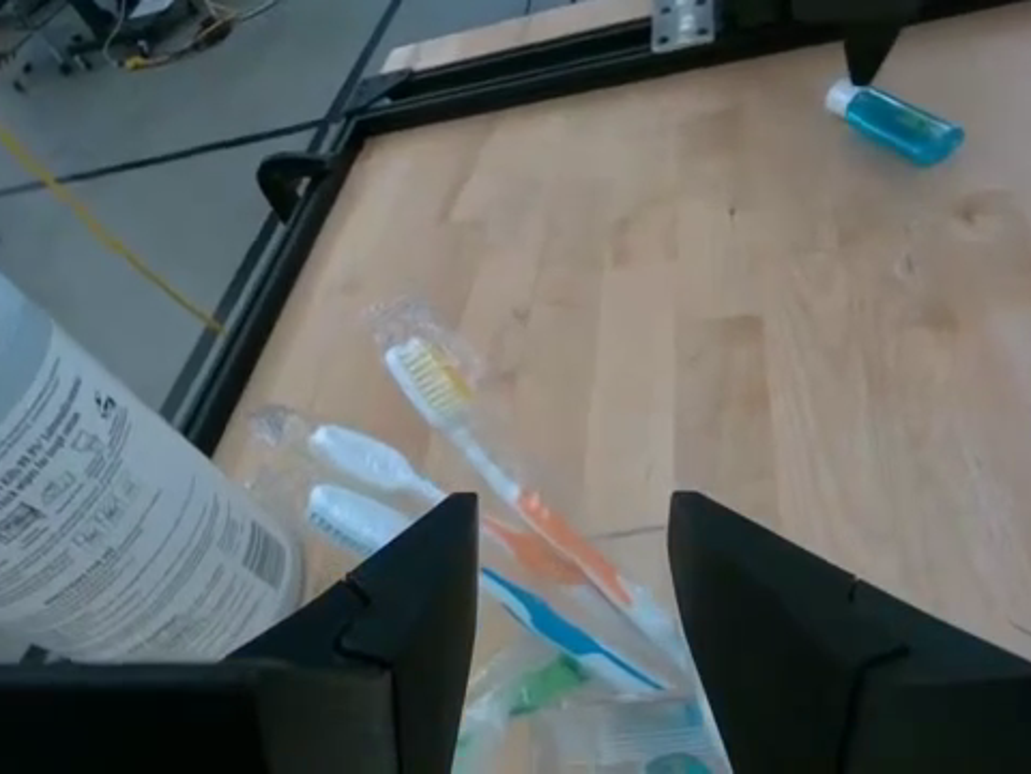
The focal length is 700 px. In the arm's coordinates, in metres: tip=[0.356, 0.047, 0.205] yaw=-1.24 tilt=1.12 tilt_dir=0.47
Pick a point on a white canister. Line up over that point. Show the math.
White canister: pixel (16, 495)
Going straight down, the gripper lands: below the image
Error right in the image ≈ -0.198 m
Error up in the image ≈ 0.074 m
Image right, in the arm's axes = (cos(yaw), sin(yaw)) = (cos(-1.24), sin(-1.24)) = (0.325, -0.946)
Image up, in the arm's axes = (-sin(yaw), cos(yaw)) = (0.946, 0.325)
Move = error right × image right + error up × image up = -0.198 × (0.325, -0.946) + 0.074 × (0.946, 0.325) = (0.006, 0.211) m
Target = tip + move = (0.356, 0.047) + (0.006, 0.211) = (0.362, 0.258) m
Length of the move = √(0.006² + 0.211²) = 0.211 m
Lined up already (within 0.02 m)? 0.211 ≥ 0.02, so no
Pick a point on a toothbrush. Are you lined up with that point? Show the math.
Toothbrush: pixel (359, 523)
Going straight down, the gripper lands: below the image
Error right in the image ≈ -0.070 m
Error up in the image ≈ 0.045 m
Image right, in the arm's axes = (cos(yaw), sin(yaw)) = (cos(-1.24), sin(-1.24)) = (0.325, -0.946)
Image up, in the arm's axes = (-sin(yaw), cos(yaw)) = (0.946, 0.325)
Move = error right × image right + error up × image up = -0.070 × (0.325, -0.946) + 0.045 × (0.946, 0.325) = (0.020, 0.081) m
Target = tip + move = (0.356, 0.047) + (0.020, 0.081) = (0.376, 0.128) m
Length of the move = √(0.020² + 0.081²) = 0.083 m
Lined up (within 0.02 m)? 0.083 ≥ 0.02, so no
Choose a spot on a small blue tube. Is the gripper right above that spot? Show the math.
Small blue tube: pixel (909, 130)
Going straight down, the gripper lands: below the image
Error right in the image ≈ 0.194 m
Error up in the image ≈ 0.341 m
Image right, in the arm's axes = (cos(yaw), sin(yaw)) = (cos(-1.24), sin(-1.24)) = (0.325, -0.946)
Image up, in the arm's axes = (-sin(yaw), cos(yaw)) = (0.946, 0.325)
Move = error right × image right + error up × image up = 0.194 × (0.325, -0.946) + 0.341 × (0.946, 0.325) = (0.386, -0.073) m
Target = tip + move = (0.356, 0.047) + (0.386, -0.073) = (0.742, -0.026) m
Length of the move = √(0.386² + (-0.073)²) = 0.393 m
Lined up (within 0.02 m)? 0.393 ≥ 0.02, so no
